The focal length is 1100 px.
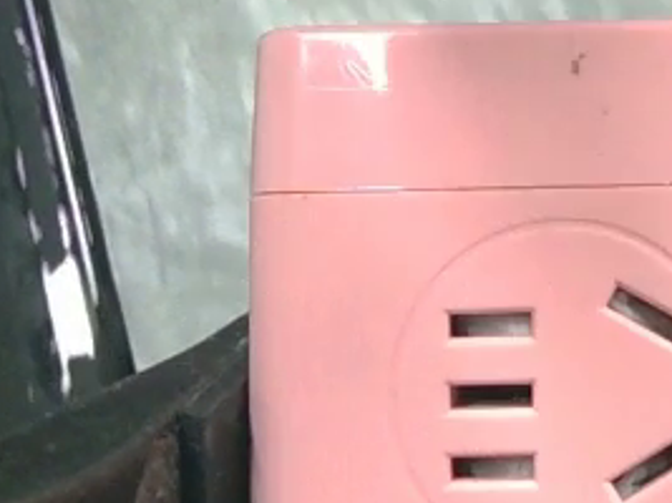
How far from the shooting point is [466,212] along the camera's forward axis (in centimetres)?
9.7

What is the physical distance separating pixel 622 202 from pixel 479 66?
18mm

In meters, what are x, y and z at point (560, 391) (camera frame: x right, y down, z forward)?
(0.020, 0.012, 0.096)

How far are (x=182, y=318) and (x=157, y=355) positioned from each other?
13 millimetres

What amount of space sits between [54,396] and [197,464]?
275 millimetres

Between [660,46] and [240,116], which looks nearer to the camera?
[660,46]

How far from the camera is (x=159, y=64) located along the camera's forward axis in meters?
0.39

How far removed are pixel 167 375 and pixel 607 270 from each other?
4.3 centimetres

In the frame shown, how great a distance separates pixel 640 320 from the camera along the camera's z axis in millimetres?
95

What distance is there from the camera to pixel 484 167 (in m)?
0.10

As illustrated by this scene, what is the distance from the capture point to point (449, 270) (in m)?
0.10

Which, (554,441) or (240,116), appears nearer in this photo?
(554,441)

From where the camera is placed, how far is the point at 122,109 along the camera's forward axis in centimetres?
38.7

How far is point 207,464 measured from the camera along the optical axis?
3.92 inches

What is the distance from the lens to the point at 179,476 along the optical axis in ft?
0.31

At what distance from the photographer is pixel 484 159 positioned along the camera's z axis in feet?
0.32

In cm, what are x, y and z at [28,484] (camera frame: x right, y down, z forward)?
(-2.0, 1.6, 8.4)

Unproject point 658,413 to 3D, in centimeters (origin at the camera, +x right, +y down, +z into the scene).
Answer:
(2.8, 1.5, 9.4)

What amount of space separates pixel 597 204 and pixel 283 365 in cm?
3.1
